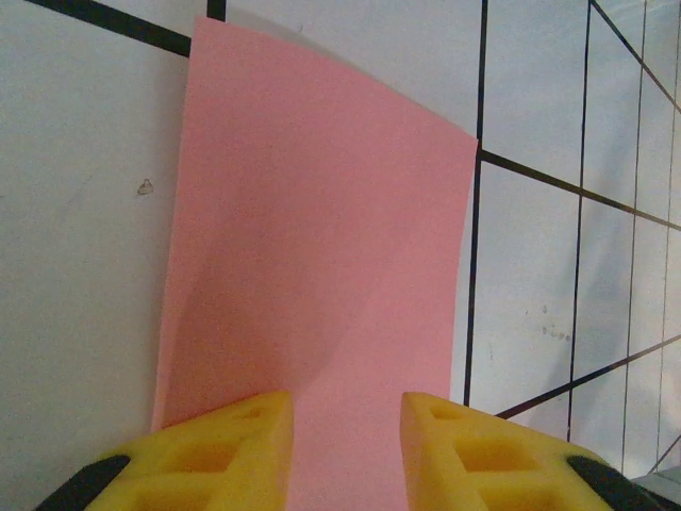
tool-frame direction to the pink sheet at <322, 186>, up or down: up
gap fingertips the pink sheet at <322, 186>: 0.05 meters
